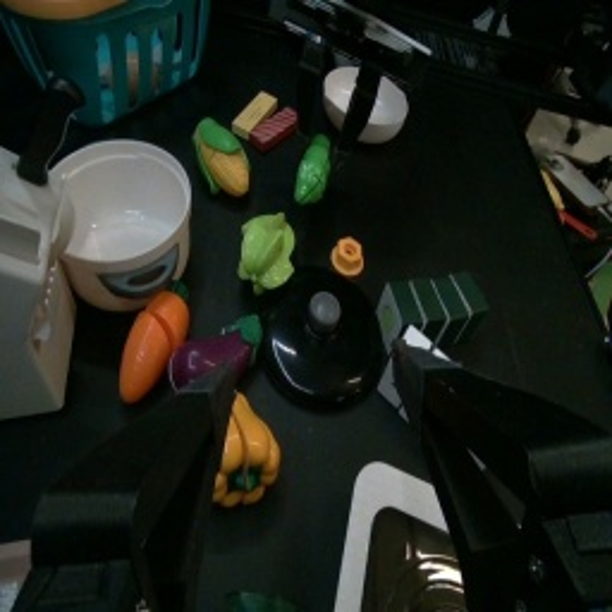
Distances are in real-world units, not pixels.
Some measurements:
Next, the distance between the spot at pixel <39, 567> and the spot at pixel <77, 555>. 7mm.
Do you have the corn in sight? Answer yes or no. Yes.
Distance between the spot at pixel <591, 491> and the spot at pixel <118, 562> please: 91mm.
